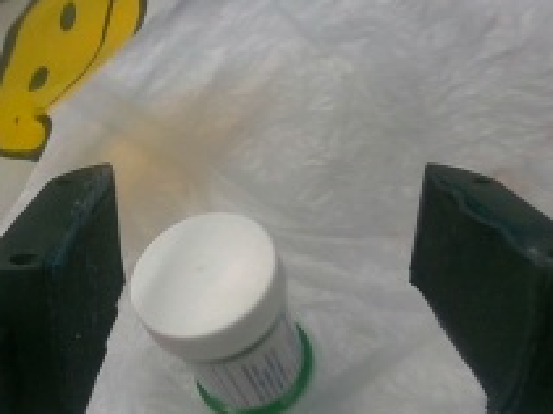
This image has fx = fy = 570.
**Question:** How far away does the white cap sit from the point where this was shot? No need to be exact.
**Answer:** 5 inches.

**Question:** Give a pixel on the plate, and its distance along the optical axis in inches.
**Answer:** This image doesn't seem to have a plate in it.

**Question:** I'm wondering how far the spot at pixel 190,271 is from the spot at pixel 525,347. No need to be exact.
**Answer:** 3 inches.

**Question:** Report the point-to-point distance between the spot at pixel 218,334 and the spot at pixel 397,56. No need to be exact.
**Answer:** 7 inches.

